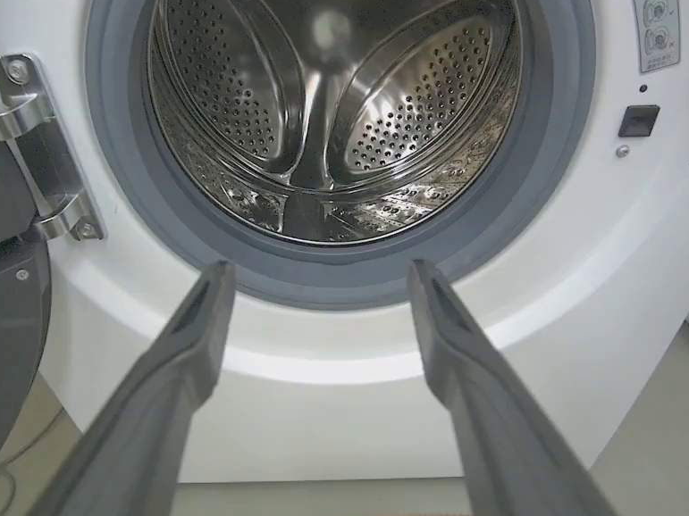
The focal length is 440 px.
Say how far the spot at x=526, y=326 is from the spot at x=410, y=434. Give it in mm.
Estimated: 190 mm.

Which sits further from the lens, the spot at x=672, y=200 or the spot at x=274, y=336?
That would be the spot at x=274, y=336.

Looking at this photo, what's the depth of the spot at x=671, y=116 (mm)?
299 mm or so.

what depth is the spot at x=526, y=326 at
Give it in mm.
400 mm or so.

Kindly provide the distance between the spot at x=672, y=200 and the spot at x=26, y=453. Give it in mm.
Estimated: 851 mm.

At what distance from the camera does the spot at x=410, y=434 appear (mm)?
Somewhere near 496 mm.

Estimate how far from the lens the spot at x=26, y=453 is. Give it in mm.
Close to 631 mm.

